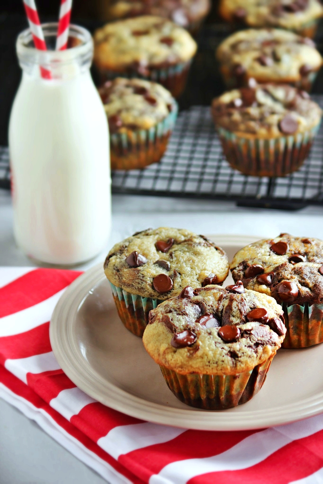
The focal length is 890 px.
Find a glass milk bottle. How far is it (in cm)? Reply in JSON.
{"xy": [59, 153], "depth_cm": 55.3}
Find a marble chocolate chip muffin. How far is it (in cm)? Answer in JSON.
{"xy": [215, 343], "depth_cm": 44.6}
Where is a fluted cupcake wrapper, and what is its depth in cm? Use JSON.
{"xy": [216, 387], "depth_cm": 45.2}
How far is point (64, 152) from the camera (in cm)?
55.3
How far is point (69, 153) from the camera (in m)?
0.56
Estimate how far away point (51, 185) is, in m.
0.56
